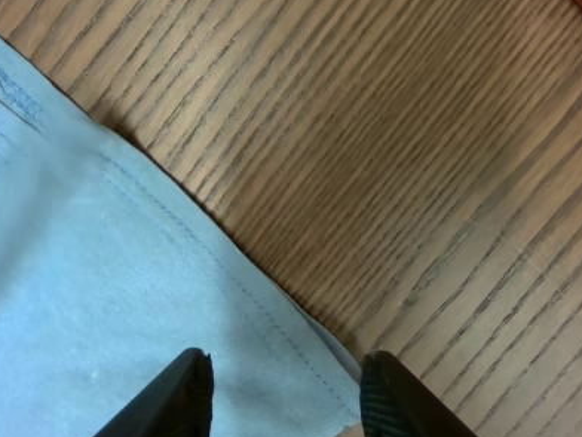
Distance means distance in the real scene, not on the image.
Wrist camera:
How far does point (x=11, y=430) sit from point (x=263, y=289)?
Around 11.9 cm.
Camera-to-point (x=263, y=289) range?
Point (x=263, y=289) sits about 17.5 cm away.
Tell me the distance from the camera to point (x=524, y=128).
16.3 cm or so.
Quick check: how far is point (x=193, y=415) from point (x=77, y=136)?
Approximately 11.9 cm.
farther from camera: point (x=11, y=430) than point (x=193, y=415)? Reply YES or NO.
YES
